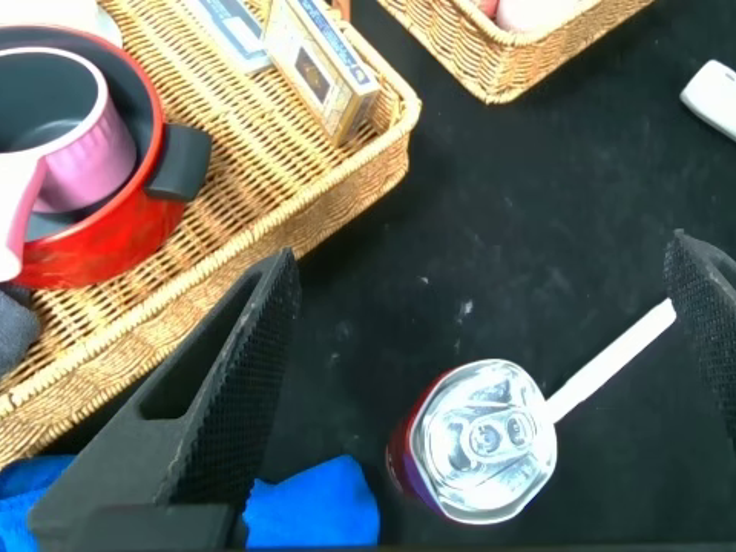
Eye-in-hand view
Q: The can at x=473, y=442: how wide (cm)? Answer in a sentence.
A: That'd be about 5.1 cm.
